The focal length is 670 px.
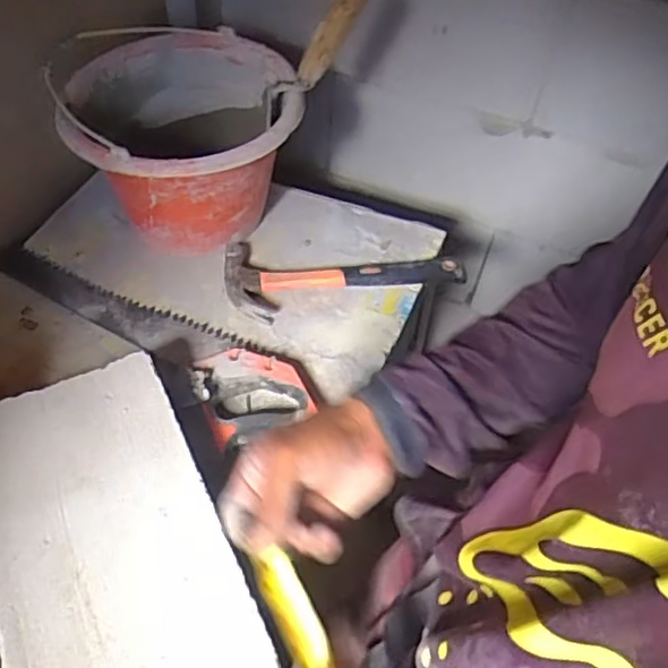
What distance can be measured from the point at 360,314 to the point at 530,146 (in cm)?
40.1

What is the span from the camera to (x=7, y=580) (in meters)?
0.556

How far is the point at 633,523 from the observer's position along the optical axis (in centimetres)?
27.8

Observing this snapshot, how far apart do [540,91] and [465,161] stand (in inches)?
6.29

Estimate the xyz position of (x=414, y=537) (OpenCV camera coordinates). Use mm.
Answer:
(68, 178, 624)

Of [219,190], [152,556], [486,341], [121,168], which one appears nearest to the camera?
[486,341]

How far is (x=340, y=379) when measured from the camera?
78.8 centimetres

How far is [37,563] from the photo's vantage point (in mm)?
566

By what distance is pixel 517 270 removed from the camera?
1.220m

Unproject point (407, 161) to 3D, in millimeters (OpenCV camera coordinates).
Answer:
(115, -283, 1101)

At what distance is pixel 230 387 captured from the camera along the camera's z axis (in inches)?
29.53

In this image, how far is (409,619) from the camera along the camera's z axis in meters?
0.527

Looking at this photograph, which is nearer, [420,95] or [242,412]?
[242,412]

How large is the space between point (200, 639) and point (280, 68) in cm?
66.9

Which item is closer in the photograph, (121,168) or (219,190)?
(121,168)

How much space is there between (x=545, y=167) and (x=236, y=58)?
49.2cm

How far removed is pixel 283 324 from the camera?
83.5 cm

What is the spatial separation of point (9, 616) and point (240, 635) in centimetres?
19.1

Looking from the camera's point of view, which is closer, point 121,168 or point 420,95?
point 121,168

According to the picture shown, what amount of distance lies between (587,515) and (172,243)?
26.95 inches

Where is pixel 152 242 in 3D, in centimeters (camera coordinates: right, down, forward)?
(-24.8, -12.5, 88.8)

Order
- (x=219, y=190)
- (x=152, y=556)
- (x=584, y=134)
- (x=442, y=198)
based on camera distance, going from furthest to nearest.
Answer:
(x=442, y=198), (x=584, y=134), (x=219, y=190), (x=152, y=556)

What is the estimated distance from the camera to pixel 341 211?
0.969 meters
